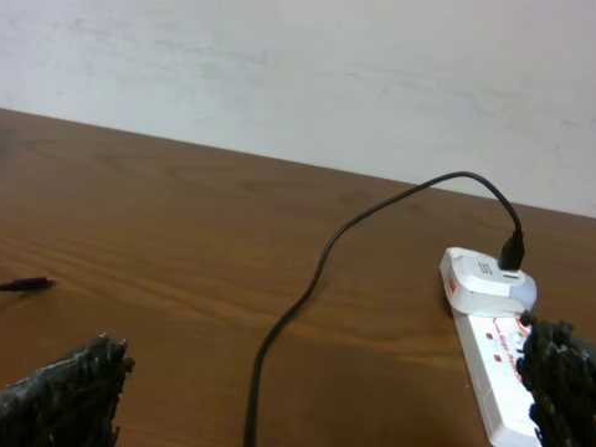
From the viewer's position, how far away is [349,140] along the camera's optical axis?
59.2cm

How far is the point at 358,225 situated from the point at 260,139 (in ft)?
0.739

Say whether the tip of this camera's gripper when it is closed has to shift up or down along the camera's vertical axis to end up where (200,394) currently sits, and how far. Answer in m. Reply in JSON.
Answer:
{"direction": "down", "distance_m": 0.077}

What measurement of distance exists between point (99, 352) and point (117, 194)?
422mm

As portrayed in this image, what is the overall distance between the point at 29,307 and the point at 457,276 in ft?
1.108

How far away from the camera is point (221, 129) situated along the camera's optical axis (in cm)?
60.6

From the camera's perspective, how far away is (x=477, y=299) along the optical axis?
1.020 feet

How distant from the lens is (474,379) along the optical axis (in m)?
0.290

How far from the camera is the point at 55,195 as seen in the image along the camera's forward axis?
45.5 centimetres

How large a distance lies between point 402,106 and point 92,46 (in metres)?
0.446

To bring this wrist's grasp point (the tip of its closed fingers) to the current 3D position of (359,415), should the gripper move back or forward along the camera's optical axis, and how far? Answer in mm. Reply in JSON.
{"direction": "forward", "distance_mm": 169}

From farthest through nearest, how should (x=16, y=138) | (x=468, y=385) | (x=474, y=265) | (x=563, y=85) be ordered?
(x=16, y=138) > (x=563, y=85) > (x=474, y=265) > (x=468, y=385)

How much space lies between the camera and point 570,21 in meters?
0.475

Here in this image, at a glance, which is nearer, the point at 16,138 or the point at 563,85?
the point at 563,85

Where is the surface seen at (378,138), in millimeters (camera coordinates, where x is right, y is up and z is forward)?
(117, 124, 584)

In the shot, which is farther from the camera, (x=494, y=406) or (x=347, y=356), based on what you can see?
(x=347, y=356)

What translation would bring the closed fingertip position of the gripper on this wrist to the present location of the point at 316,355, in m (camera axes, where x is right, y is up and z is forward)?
(0.011, -0.065, 0.208)

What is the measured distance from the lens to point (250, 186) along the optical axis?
524 millimetres

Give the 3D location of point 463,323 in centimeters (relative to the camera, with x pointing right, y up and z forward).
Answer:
(13.5, -8.1, 32.3)

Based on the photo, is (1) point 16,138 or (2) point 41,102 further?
(2) point 41,102

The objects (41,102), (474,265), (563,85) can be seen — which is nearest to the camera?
(474,265)

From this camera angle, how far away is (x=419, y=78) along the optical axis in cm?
53.3

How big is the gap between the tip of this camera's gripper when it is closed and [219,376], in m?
0.205

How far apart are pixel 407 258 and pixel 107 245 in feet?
0.986

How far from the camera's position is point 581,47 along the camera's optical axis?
488 mm

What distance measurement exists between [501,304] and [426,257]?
0.123 meters

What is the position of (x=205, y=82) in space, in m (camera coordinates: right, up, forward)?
(-0.131, 0.200, 0.573)
